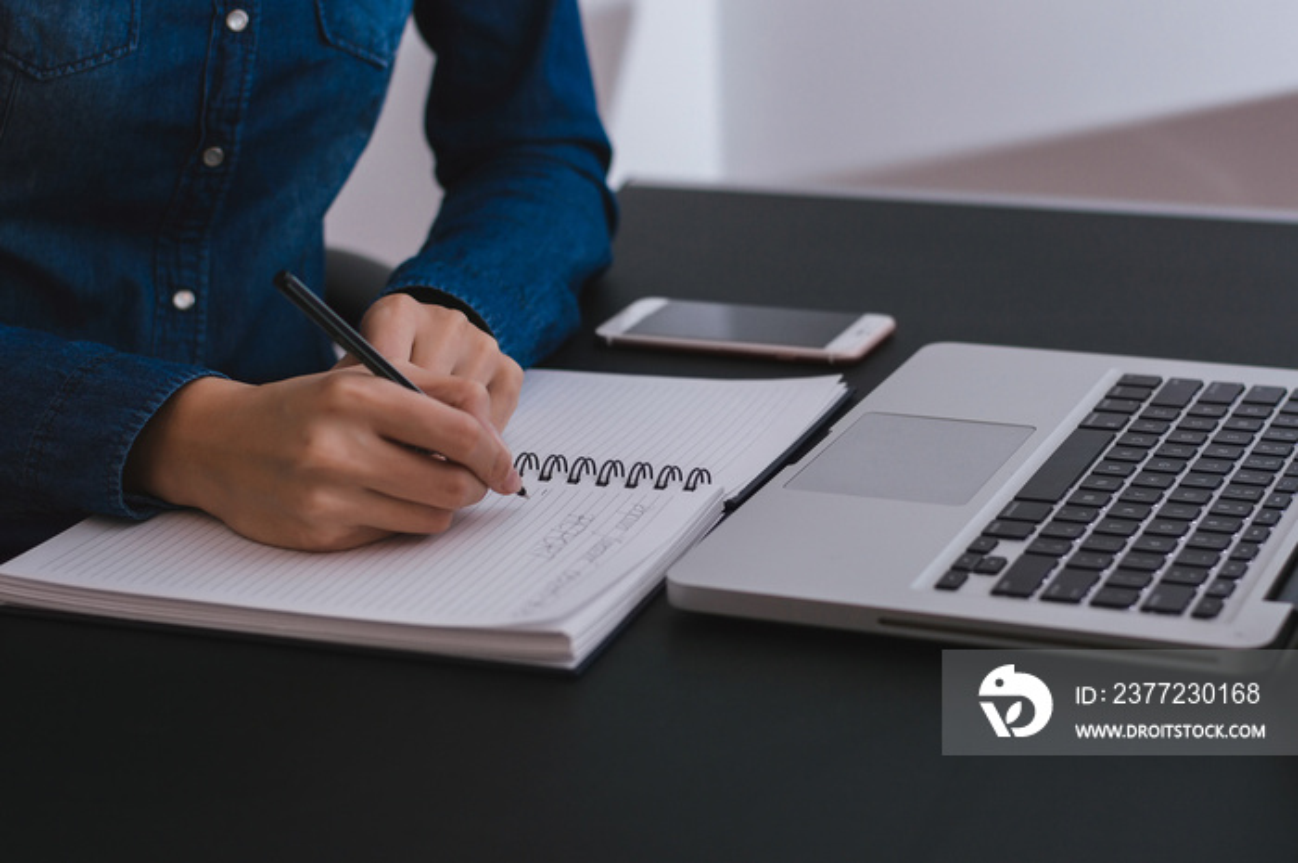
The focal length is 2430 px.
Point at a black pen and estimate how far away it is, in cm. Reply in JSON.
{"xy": [343, 333], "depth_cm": 99.5}
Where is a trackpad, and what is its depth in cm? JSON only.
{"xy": [913, 459], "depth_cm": 101.9}
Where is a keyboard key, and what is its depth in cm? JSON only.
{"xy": [1067, 466], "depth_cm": 99.3}
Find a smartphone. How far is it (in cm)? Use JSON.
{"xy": [748, 331], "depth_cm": 122.2}
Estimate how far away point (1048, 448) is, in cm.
101.4
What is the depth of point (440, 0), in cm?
137.6
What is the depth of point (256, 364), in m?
1.329
